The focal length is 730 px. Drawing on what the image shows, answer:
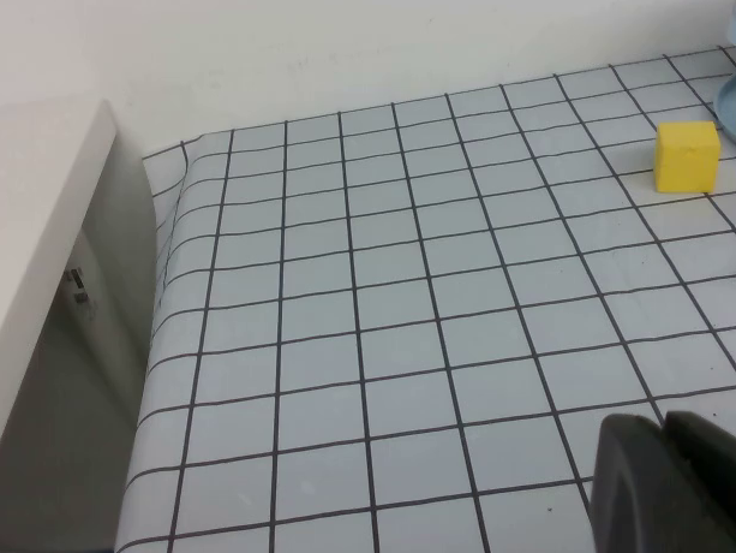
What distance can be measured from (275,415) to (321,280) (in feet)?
0.415

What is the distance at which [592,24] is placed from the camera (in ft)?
2.323

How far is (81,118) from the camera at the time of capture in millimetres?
697

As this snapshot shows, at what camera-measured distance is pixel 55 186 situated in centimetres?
60.0

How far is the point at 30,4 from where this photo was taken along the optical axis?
0.662 meters

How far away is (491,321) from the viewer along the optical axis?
0.476 metres

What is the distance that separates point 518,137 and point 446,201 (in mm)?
117

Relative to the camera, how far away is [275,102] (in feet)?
2.412

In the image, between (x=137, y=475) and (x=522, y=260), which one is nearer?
(x=137, y=475)

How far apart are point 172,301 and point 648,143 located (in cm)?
41.2

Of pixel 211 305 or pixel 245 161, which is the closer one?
pixel 211 305

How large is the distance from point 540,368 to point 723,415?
0.100 m

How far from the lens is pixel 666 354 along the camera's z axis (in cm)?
43.5

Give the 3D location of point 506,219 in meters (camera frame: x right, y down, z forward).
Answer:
(0.107, -0.044, 0.563)

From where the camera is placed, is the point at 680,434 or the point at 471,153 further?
the point at 471,153

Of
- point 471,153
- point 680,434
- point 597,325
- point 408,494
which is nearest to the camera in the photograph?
point 680,434

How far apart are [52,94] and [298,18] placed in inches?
9.89

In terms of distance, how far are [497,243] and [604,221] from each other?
0.081m

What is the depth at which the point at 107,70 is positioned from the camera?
2.311ft

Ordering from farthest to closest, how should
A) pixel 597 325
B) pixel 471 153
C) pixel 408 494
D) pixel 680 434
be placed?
pixel 471 153 → pixel 597 325 → pixel 408 494 → pixel 680 434

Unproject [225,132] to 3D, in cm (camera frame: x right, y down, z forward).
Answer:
(-14.4, -14.5, 74.2)

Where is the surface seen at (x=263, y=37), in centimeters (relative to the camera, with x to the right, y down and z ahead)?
(-9.8, -22.4, 69.3)

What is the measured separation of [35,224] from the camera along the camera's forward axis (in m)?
0.559
